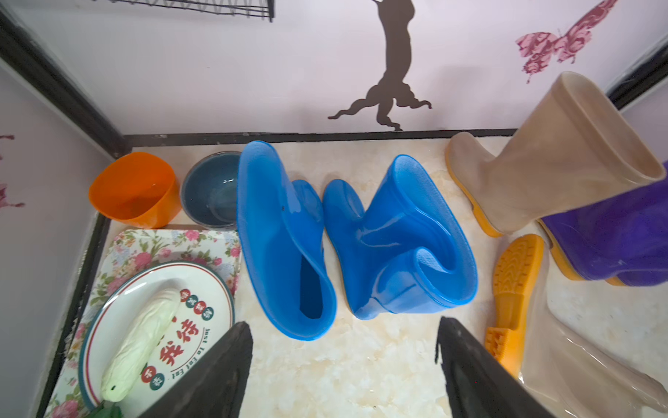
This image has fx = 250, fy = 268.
Between the point at (408, 26) and the point at (338, 77), the nearer to the camera turns out to be the point at (408, 26).
The distance of the point at (499, 245) from the point at (338, 77) is about 0.463 m.
In this image, the depth of the point at (361, 62) is roughly 0.463 m.
The point at (534, 388) appears at a camera distance of 0.367 m.
